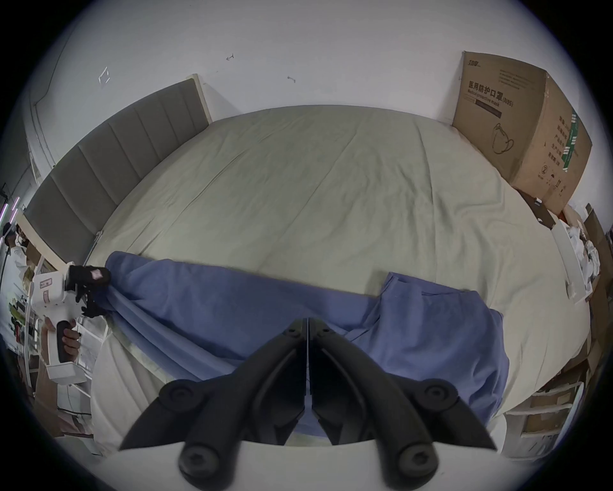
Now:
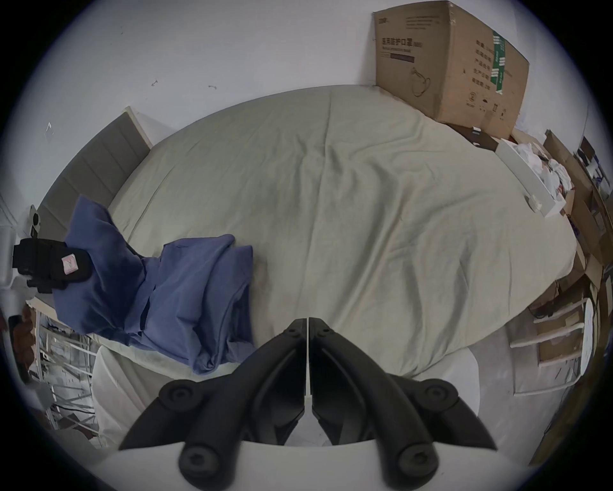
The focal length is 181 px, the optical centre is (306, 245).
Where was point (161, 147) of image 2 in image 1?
[223, 126]
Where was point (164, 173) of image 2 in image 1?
[230, 155]
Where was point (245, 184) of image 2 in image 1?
[350, 208]
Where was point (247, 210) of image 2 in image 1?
[357, 245]
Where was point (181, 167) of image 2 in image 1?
[254, 156]
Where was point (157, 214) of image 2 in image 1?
[220, 204]
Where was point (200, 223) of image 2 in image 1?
[291, 240]
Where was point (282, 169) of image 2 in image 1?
[393, 205]
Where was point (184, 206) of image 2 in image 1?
[262, 207]
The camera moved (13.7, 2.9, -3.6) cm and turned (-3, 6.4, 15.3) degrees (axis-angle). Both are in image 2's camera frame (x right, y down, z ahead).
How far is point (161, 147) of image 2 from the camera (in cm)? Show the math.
Match in image 1: (223, 126)
Lens distortion: too large to triangulate
Estimated depth ≈ 69.1 cm
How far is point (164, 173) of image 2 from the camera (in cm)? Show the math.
Match in image 1: (230, 155)
Lens distortion: too large to triangulate
Estimated depth ≈ 45.7 cm
